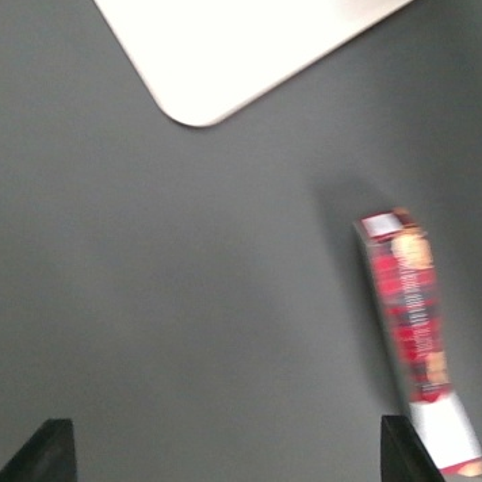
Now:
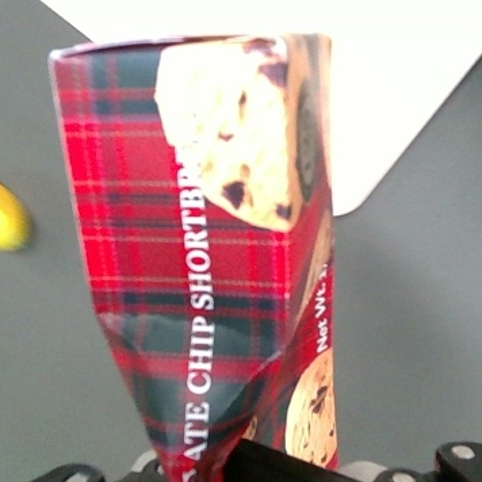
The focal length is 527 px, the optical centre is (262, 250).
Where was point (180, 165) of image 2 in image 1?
moved
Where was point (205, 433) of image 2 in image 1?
moved
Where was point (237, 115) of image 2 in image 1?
moved
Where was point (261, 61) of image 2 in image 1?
moved
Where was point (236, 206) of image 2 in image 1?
moved
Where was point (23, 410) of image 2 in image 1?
out of view
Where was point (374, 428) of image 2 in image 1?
[208, 346]
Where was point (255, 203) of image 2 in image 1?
moved
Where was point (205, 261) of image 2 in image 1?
moved
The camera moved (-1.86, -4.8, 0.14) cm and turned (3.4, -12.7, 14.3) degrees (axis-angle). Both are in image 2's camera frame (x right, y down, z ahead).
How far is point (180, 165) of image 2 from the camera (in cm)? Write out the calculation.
Match in image 1: it moved, so can't triangulate
Estimated depth ≈ 8.8 cm
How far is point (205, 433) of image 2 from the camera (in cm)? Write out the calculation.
Match in image 1: it moved, so can't triangulate
Estimated depth ≈ 9.6 cm
